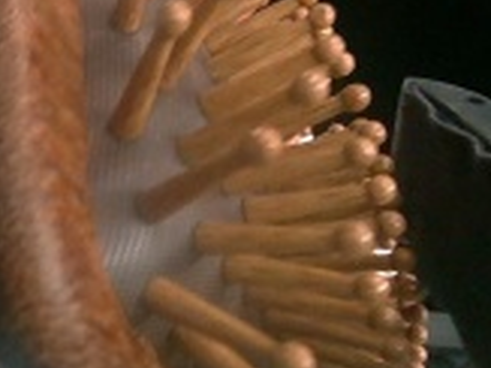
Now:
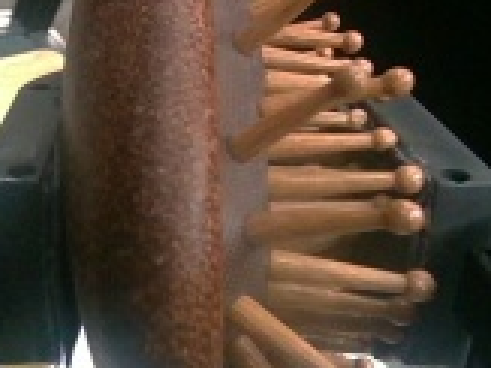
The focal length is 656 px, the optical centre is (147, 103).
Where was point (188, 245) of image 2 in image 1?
moved
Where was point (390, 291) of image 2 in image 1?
moved
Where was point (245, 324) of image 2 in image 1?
moved
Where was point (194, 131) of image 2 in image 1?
moved
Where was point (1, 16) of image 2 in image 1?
out of view
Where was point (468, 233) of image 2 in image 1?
on the gripper
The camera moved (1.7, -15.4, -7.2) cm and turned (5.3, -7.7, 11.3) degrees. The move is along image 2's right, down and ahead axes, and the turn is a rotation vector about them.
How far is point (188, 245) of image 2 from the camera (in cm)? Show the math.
In image 1: it moved, so can't triangulate
Estimated depth ≈ 6.6 cm
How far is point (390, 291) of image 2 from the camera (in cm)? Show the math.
In image 1: it moved, so can't triangulate
Estimated depth ≈ 8.0 cm
